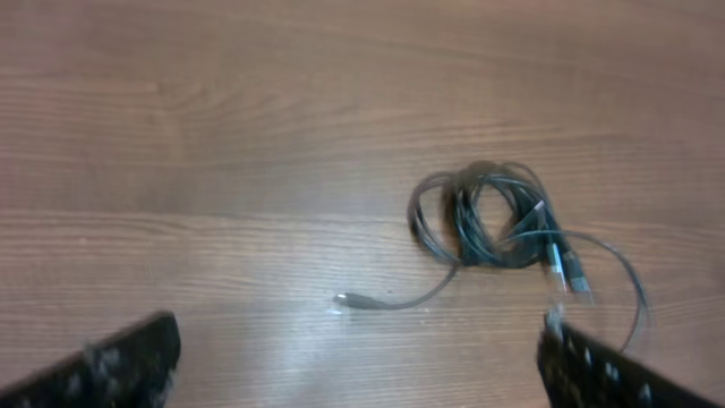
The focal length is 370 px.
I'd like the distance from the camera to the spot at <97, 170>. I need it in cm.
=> 28.8 cm.
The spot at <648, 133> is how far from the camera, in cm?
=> 47.9 cm.
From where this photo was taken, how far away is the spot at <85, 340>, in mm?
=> 249 mm.
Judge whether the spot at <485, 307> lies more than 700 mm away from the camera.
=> No.
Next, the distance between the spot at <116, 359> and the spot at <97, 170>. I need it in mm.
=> 277 mm.
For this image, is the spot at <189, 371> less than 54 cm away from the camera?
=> Yes.
